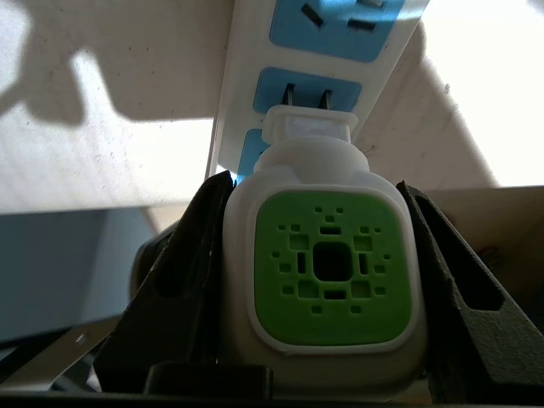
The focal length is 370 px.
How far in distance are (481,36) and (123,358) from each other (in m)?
0.161

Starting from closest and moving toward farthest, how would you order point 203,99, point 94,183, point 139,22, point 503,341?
1. point 503,341
2. point 139,22
3. point 203,99
4. point 94,183

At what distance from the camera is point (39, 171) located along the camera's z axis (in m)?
0.192

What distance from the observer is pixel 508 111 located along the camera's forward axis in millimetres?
171

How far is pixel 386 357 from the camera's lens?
0.071 meters

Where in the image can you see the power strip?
[243,85]

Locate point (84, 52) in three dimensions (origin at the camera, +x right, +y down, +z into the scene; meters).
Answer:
(-0.070, -0.056, 0.138)

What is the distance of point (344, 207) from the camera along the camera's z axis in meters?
0.081

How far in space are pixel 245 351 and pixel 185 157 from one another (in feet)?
0.441

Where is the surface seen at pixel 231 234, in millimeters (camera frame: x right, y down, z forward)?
(-9, 7, 83)

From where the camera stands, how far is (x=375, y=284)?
75 mm

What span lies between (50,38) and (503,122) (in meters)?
0.200

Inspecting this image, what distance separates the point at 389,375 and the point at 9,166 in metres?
0.201

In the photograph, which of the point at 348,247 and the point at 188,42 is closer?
the point at 348,247

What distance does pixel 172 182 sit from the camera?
206mm

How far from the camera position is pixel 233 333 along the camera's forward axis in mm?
74

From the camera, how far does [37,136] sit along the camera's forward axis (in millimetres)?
171

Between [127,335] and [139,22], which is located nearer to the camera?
[127,335]
